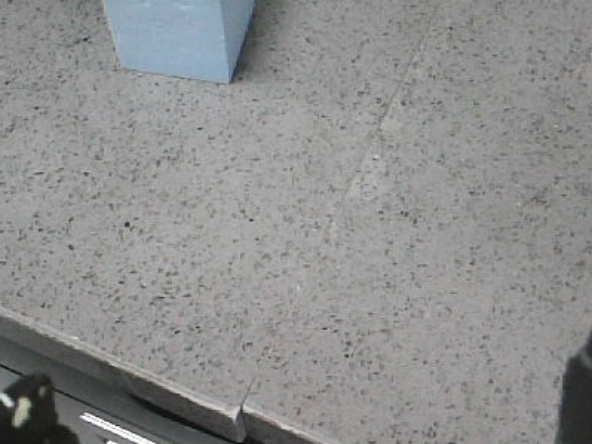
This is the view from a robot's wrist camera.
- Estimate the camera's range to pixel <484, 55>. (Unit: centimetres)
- 39.1 cm
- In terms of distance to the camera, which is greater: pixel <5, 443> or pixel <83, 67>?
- Pixel <83, 67>
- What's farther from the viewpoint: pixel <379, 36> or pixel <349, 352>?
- Pixel <379, 36>
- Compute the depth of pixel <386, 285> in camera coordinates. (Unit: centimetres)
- 32.1 cm
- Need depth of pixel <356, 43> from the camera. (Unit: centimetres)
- 39.6 cm
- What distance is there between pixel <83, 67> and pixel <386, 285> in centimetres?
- 19.8 cm
